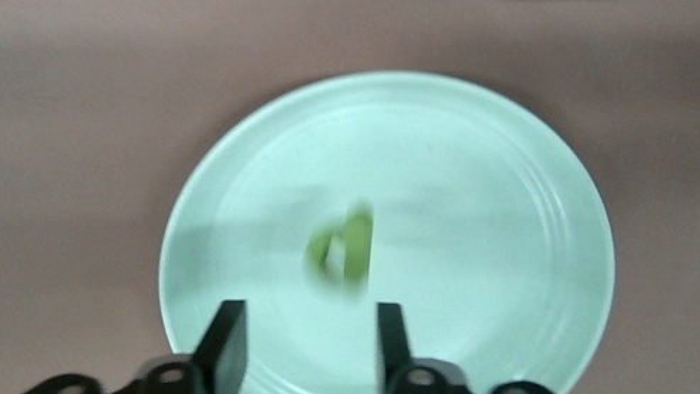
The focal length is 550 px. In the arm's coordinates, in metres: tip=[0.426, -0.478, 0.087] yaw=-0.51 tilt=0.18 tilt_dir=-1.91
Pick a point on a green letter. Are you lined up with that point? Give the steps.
Green letter: pixel (343, 249)
Going straight down, the gripper lands at: (315, 227)
Error right in the image ≈ 0.013 m
Error up in the image ≈ -0.011 m
Image right, in the arm's axes = (cos(yaw), sin(yaw)) = (cos(-0.51), sin(-0.51)) = (0.873, -0.488)
Image up, in the arm's axes = (-sin(yaw), cos(yaw)) = (0.488, 0.873)
Move = error right × image right + error up × image up = 0.013 × (0.873, -0.488) + (-0.011) × (0.488, 0.873) = (0.006, -0.016) m
Goal = tip + move = (0.426, -0.478) + (0.006, -0.016) = (0.432, -0.494) m
Length of the move = √(0.006² + (-0.016)²) = 0.017 m
Lined up (within 0.02 m)? 0.017 < 0.02, so yes
